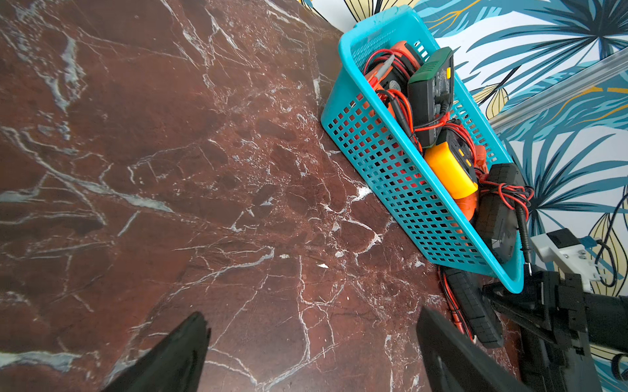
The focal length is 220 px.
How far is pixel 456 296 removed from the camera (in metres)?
0.345

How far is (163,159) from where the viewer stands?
0.652 feet

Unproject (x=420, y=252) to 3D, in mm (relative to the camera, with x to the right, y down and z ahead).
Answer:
(172, 87, 355)

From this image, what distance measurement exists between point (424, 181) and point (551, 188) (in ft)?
2.026

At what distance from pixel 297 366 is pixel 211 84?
0.946ft

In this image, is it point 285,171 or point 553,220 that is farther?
point 553,220

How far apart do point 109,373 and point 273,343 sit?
116 millimetres

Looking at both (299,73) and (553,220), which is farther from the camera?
(553,220)

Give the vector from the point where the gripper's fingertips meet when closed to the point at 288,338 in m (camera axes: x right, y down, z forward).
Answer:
(-0.024, 0.079, 0.116)

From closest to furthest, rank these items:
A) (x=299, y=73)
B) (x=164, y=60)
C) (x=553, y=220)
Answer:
(x=164, y=60)
(x=299, y=73)
(x=553, y=220)

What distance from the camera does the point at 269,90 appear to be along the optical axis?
0.942 ft

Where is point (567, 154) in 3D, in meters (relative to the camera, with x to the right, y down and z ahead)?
(0.671, -0.101, 0.578)

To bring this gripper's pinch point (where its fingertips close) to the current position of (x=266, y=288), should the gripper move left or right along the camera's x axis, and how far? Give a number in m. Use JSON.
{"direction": "left", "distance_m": 0.046}

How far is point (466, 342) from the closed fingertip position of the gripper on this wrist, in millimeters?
55

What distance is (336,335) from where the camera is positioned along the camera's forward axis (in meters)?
0.238

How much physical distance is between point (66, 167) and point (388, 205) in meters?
0.340

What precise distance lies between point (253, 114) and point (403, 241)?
0.276 meters

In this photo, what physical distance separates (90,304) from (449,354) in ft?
0.697

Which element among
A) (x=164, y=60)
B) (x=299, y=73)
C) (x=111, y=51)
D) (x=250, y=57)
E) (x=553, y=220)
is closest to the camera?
(x=111, y=51)

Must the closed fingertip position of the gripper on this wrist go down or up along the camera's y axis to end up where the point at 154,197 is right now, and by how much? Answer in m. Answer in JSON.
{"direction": "up", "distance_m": 0.048}

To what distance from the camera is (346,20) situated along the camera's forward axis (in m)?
0.438

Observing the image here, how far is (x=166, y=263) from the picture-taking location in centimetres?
17.8

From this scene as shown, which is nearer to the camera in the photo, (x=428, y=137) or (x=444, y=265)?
(x=428, y=137)

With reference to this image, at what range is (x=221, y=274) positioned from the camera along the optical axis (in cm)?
19.7

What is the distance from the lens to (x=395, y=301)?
0.297 m

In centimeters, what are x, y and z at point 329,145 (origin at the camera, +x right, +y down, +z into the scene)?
(2.3, -6.6, 31.7)

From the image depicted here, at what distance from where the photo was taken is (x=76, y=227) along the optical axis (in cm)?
15.7
